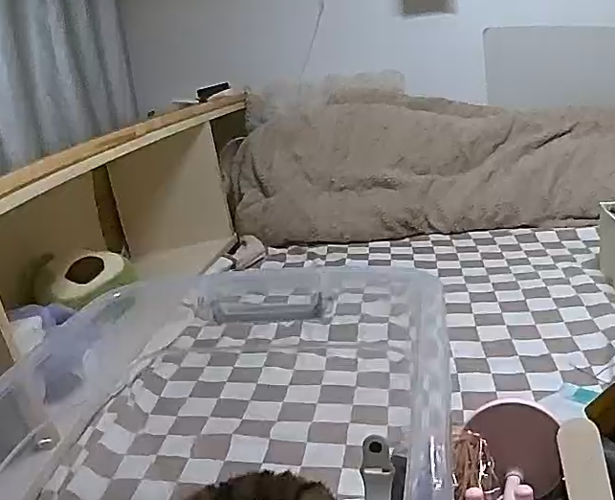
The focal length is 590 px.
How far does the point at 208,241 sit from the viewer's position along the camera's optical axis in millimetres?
1208

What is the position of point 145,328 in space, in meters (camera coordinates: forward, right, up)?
(0.458, -0.130, -0.057)

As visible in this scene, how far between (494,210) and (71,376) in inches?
35.62

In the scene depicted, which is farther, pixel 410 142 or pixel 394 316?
pixel 410 142

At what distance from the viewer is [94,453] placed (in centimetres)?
58.3

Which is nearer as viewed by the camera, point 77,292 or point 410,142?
point 77,292

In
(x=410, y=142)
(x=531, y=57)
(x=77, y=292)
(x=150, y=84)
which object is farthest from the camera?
(x=150, y=84)

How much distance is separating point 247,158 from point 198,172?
109 mm

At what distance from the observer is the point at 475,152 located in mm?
1150

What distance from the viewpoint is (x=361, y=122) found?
117.5 centimetres

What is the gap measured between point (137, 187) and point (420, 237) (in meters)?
0.587

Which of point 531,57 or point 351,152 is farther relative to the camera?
point 531,57

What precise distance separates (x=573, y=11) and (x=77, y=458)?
1338 millimetres

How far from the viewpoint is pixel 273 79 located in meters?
1.413

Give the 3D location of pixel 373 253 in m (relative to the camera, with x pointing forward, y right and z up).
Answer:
(1.076, 0.120, -0.006)

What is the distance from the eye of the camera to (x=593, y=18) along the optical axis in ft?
4.014

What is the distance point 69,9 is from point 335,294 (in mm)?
1094

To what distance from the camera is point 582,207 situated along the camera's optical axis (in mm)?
1066

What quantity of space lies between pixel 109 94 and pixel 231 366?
0.885 metres

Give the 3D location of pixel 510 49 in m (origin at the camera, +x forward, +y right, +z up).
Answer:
(1.291, 0.448, 0.496)

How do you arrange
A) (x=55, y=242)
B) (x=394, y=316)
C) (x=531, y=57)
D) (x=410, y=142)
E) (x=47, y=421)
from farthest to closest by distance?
(x=531, y=57) > (x=410, y=142) > (x=55, y=242) > (x=394, y=316) > (x=47, y=421)

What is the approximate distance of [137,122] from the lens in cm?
144.3

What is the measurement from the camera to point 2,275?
86.1cm
